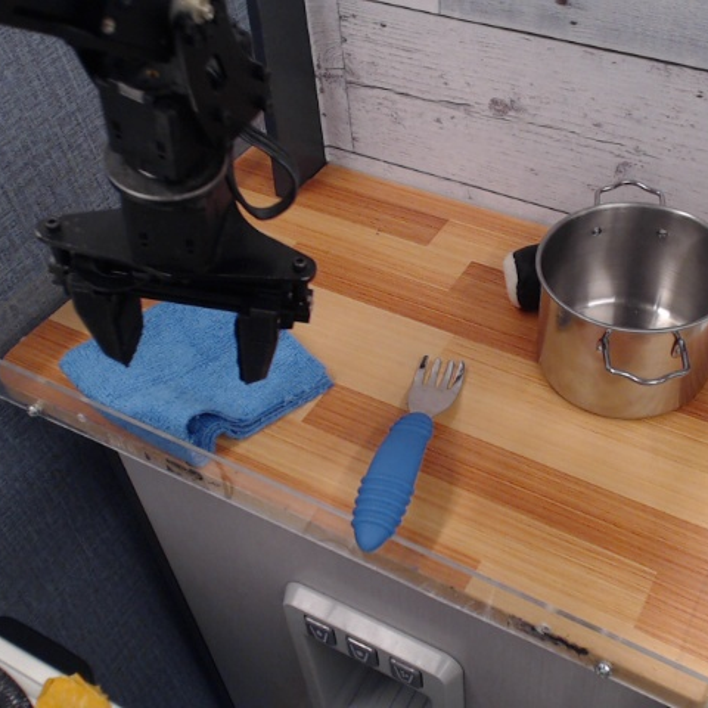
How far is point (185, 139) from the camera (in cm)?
28.2
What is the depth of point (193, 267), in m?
0.330
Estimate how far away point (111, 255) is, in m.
0.331
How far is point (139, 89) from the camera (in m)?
0.270
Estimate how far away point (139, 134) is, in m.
0.283
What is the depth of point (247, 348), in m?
0.362
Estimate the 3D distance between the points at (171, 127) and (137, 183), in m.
0.028
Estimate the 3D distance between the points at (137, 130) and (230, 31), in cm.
4.4
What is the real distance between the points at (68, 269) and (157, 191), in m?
0.078
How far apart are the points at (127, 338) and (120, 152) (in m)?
0.107
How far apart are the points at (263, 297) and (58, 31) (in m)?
0.149
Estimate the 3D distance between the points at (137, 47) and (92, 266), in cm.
13.2
